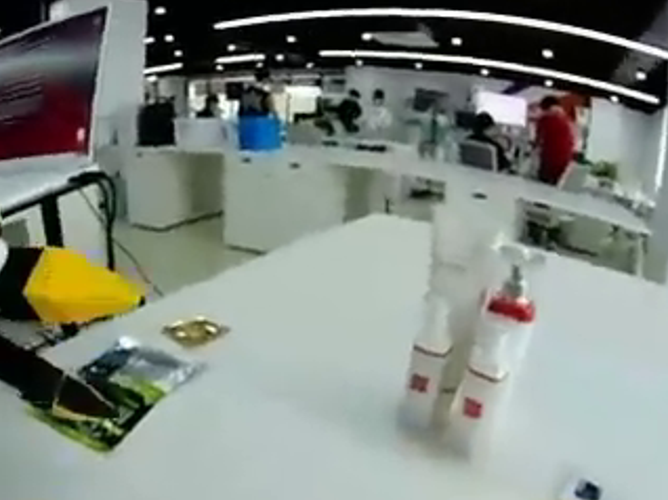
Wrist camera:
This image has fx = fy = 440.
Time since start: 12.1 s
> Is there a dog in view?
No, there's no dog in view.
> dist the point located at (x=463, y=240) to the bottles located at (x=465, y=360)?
Approximately 9.3 cm.
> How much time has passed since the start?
12.1 seconds have passed since the start.
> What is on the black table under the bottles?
The table under the bottles is white, not black.
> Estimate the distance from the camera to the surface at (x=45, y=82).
Approximately 52.1 cm.
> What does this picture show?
It shows white pump bottles and a shiny green packet on a white table in a busy office, with a yellow and black gripper at the left.
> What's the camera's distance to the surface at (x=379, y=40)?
Approximately 536.7 cm.
